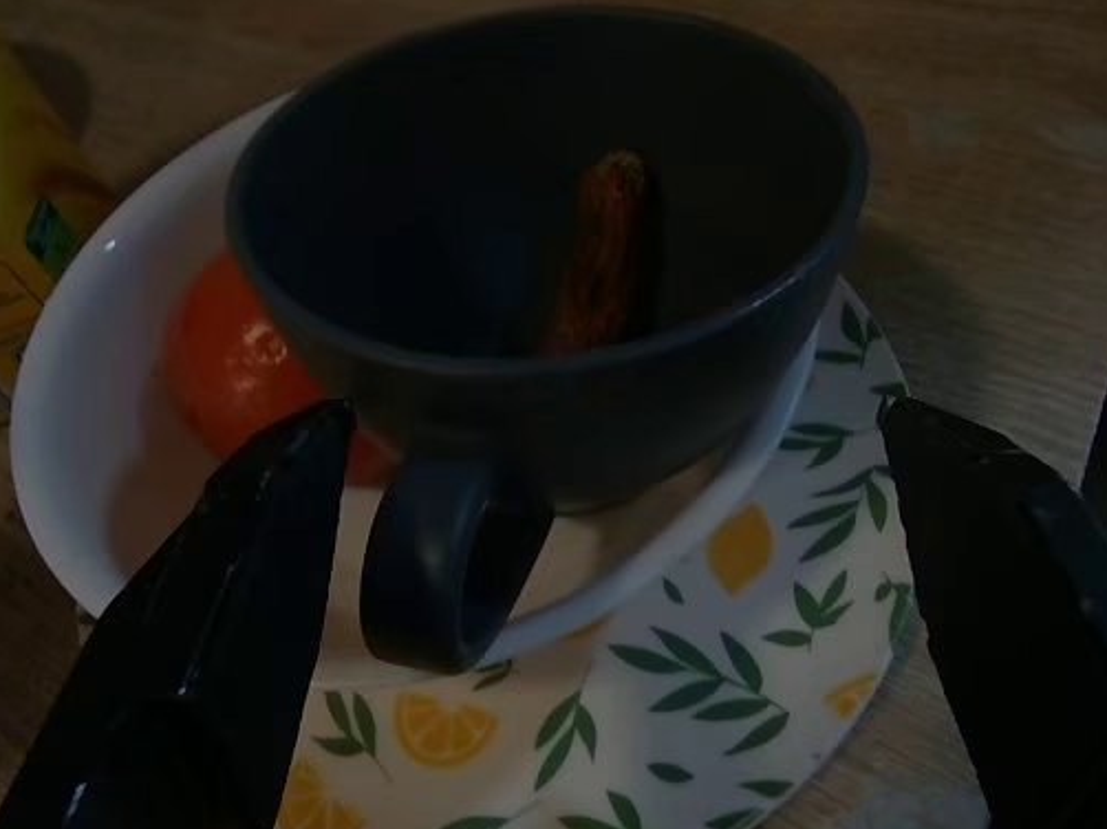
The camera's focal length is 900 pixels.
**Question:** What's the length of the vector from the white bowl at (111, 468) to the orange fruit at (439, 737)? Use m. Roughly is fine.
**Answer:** Somewhere around 0.08 metres.

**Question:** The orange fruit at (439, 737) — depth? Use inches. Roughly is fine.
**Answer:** Approximately 6 inches.

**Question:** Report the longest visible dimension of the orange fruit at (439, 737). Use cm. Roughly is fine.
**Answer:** 2 centimetres end to end.

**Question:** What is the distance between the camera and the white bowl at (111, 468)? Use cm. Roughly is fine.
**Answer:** The depth is 17 centimetres.

